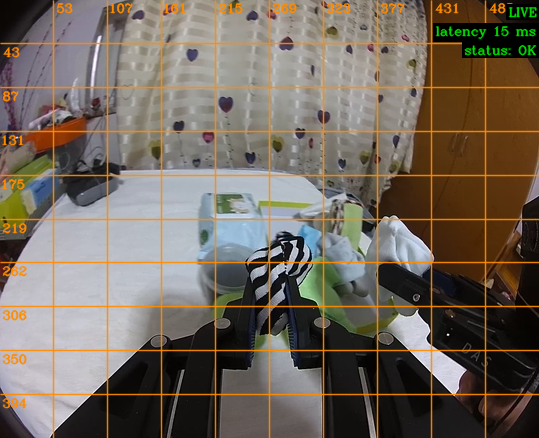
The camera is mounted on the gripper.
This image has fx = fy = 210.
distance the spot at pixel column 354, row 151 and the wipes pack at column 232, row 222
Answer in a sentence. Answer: That's roughly 86.3 cm.
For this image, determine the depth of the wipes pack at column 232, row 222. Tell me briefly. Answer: 27.6 cm or so.
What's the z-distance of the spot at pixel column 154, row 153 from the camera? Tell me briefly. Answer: Around 62.1 cm.
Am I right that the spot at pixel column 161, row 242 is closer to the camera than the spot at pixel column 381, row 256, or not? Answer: No.
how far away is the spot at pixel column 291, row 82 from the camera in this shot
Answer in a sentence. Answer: That's 63.7 cm.
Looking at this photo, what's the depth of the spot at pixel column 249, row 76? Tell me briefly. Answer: Somewhere near 56.4 cm.
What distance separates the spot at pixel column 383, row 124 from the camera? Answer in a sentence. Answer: I'd say 80.6 cm.
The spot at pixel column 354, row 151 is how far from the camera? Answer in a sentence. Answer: The depth is 90.2 cm.
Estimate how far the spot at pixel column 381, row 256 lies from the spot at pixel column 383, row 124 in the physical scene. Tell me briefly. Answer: Estimated: 97.4 cm.
